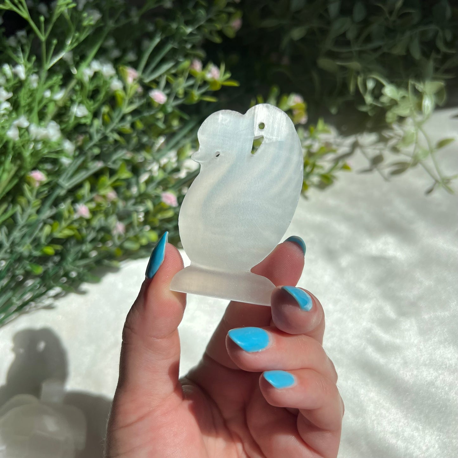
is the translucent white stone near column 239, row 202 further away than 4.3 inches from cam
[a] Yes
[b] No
a

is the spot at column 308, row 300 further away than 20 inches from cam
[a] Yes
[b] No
b

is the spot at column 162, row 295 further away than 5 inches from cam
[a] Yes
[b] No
a

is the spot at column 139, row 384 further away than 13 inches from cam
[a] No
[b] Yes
a

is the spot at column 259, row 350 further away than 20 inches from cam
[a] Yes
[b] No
b

